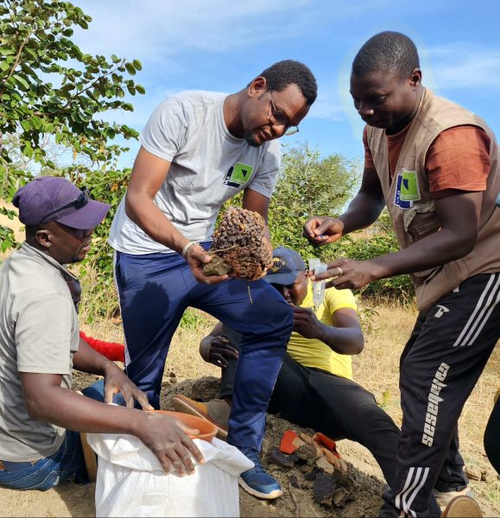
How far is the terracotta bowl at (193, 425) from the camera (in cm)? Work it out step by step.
Edge pixels: (153, 411), (217, 430)
Physical span: about 29.3 cm
Apparent span = sqrt((217 - 153)^2 + (430 - 411)^2) = 67 px
Focal length: about 560 px
Depth = focal length * physical span / apparent span = 560 * 29.3 / 67 = 244.9 cm
